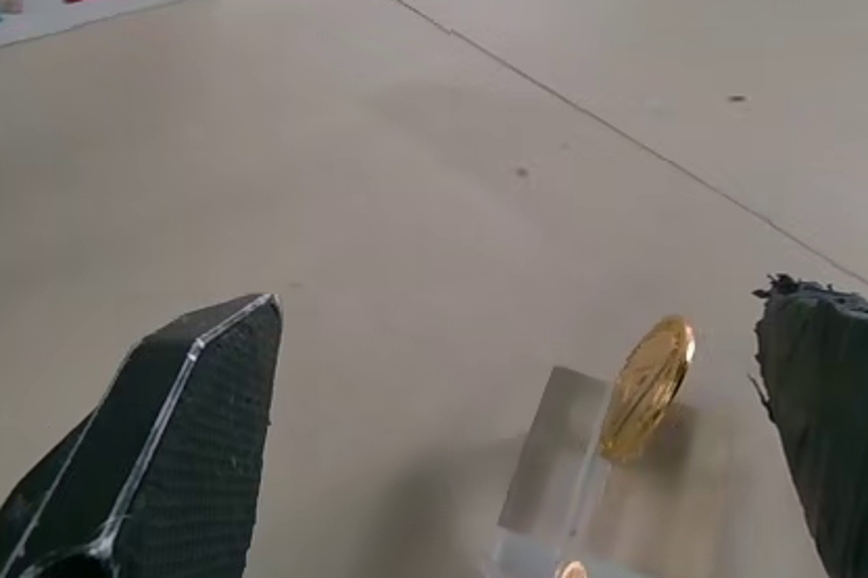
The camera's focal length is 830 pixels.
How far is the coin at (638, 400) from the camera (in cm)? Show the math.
True span ~ 2.6 cm
Opposite edges: (609, 460), (680, 318)
Span in pixels = sqrt((680 - 609)**2 + (460 - 318)**2) = 159 px
Depth = focal length * true span / span in pixels = 830 * 2.6 / 159 = 13.6 cm
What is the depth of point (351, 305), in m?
0.158
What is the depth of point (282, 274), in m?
0.163
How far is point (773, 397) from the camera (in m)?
0.101
